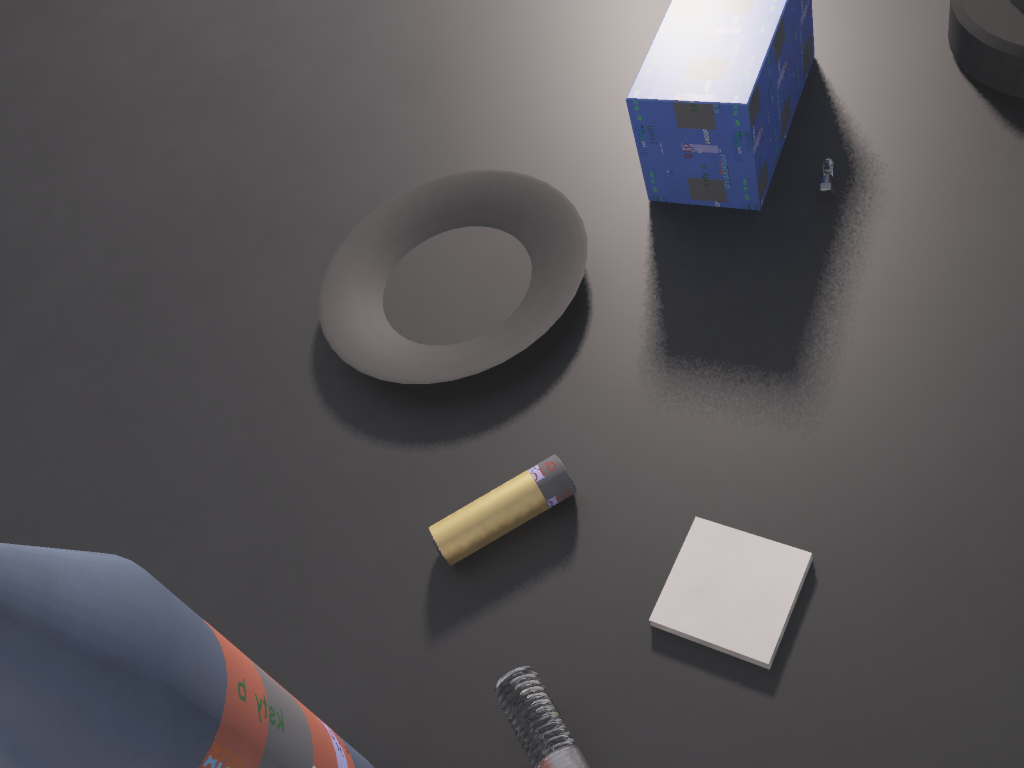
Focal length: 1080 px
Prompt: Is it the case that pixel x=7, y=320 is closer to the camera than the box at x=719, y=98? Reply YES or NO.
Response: NO.

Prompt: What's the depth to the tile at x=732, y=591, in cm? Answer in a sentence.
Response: It's roughly 46.6 cm from the lens.

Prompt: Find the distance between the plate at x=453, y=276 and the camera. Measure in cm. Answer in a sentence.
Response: It's about 62.6 cm away.

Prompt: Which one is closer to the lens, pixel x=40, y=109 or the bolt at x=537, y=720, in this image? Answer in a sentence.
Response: That's the bolt at x=537, y=720.

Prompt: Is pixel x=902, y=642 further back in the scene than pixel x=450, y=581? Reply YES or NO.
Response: NO.

